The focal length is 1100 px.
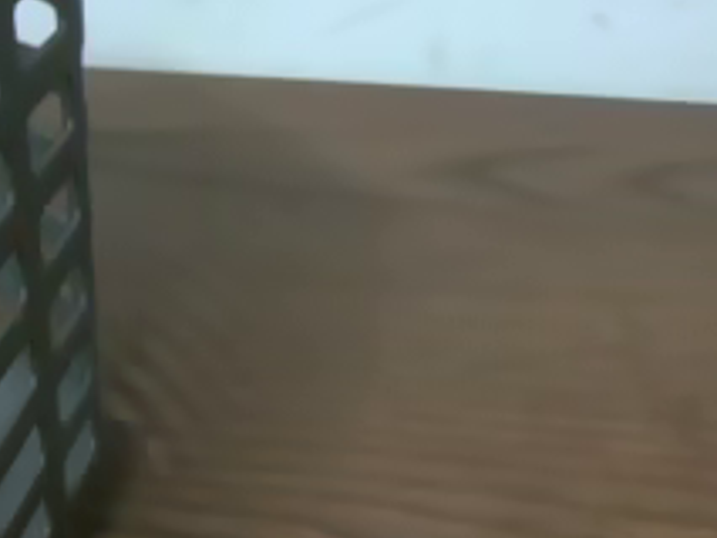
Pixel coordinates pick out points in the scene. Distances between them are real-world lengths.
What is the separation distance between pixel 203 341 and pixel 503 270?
0.123 metres

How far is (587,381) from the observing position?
1.277ft

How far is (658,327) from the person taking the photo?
41.6 centimetres

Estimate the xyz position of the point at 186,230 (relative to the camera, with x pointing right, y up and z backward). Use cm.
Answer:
(-7.0, 1.6, -49.2)

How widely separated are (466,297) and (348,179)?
11.3 cm

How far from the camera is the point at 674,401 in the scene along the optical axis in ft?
1.237

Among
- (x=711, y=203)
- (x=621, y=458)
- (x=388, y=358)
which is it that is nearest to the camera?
(x=621, y=458)

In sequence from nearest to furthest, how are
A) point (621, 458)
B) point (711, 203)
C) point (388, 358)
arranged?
1. point (621, 458)
2. point (388, 358)
3. point (711, 203)

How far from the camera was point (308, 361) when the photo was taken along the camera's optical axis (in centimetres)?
40.8

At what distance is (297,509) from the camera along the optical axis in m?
0.344

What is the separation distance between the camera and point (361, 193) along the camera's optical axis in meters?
0.518

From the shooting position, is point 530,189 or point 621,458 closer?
point 621,458

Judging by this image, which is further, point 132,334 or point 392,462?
point 132,334

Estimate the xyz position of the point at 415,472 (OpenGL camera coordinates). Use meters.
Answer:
(0.020, -0.066, -0.355)

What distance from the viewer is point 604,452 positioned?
0.357 meters

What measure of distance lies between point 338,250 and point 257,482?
0.465 feet

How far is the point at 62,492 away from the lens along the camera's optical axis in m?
0.286

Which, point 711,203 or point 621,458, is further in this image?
point 711,203

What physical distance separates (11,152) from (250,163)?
1.039 feet

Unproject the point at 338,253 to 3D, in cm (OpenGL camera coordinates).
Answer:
(-0.6, 0.6, -47.1)

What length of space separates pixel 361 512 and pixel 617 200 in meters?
0.229

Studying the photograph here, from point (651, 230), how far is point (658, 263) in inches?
1.17

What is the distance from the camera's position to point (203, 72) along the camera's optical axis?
643mm
